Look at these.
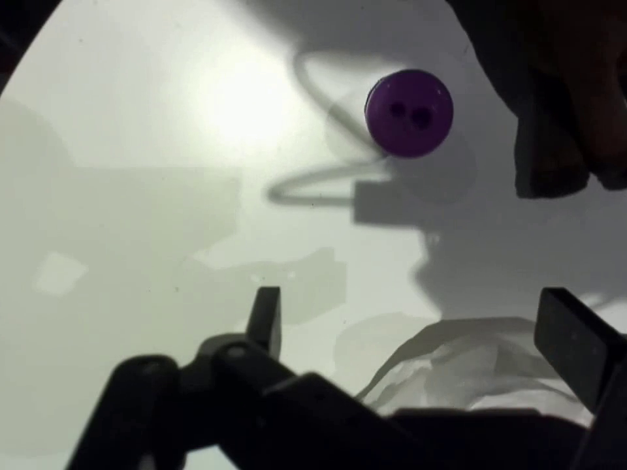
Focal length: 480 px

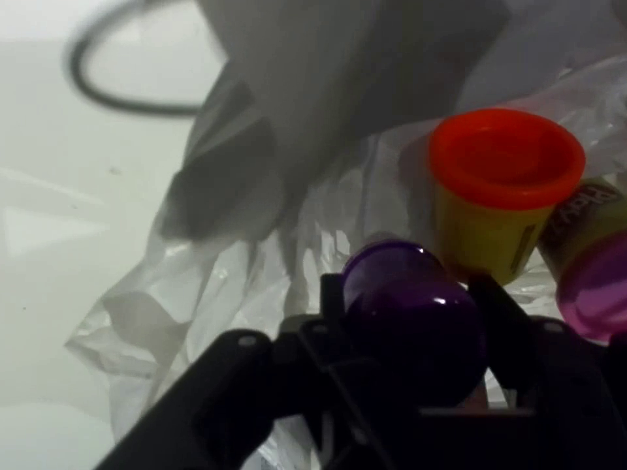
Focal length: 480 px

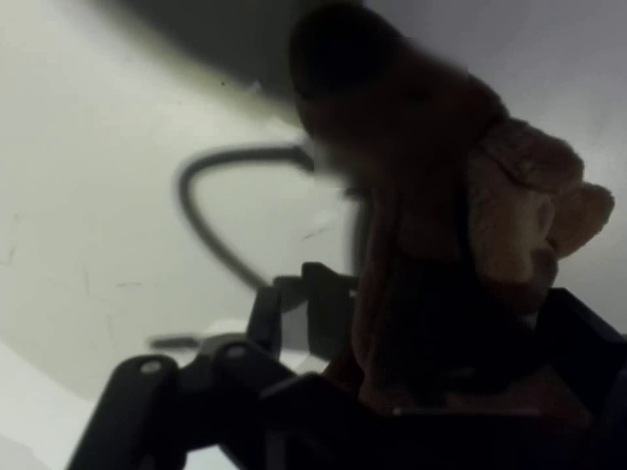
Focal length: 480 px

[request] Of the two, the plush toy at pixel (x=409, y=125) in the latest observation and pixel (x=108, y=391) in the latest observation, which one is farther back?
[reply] plush toy at pixel (x=409, y=125) in the latest observation
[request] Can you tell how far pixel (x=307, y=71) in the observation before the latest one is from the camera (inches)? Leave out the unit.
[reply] 6.8
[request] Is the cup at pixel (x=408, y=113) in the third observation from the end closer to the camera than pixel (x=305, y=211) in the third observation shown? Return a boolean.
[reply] False
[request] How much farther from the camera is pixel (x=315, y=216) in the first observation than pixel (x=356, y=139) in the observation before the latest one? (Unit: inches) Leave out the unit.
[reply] 5.8
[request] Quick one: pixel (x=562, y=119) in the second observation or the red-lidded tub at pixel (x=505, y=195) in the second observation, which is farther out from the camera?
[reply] pixel (x=562, y=119) in the second observation
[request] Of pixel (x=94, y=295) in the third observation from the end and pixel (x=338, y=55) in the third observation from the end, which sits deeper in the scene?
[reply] pixel (x=94, y=295) in the third observation from the end
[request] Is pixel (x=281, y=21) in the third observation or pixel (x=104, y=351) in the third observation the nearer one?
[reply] pixel (x=281, y=21) in the third observation
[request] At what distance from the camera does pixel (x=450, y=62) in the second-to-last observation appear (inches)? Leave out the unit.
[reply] 6.7
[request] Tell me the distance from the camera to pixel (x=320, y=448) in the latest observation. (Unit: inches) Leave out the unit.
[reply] 3.2
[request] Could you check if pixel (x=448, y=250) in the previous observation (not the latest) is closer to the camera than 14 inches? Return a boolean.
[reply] True
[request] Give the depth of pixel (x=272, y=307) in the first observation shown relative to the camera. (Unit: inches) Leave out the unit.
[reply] 5.4
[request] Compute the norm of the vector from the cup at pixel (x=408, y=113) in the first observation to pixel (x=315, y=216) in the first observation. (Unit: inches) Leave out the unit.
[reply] 4.2
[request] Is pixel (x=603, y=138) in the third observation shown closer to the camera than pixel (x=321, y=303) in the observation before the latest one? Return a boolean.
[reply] False
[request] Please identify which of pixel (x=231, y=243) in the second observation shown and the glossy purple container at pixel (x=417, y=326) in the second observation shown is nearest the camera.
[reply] glossy purple container at pixel (x=417, y=326) in the second observation shown
